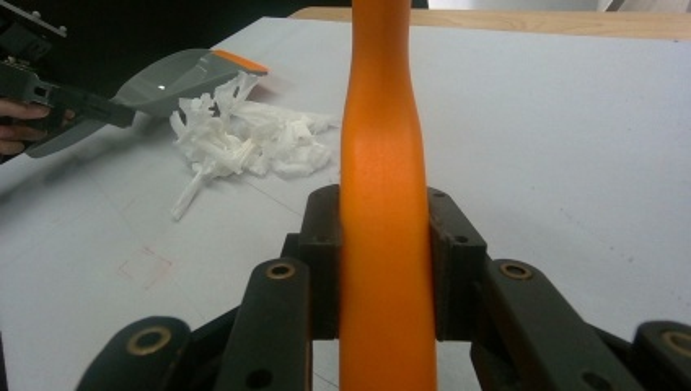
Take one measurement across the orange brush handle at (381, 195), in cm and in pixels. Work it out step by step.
Physical size ≈ 2.1 cm
Edge pixels: (341, 197), (426, 194)
Apparent size = √((426 - 341)² + (197 - 194)²) = 85 px
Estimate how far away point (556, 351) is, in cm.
4.9
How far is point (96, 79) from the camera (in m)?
1.06
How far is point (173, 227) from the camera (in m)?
0.29
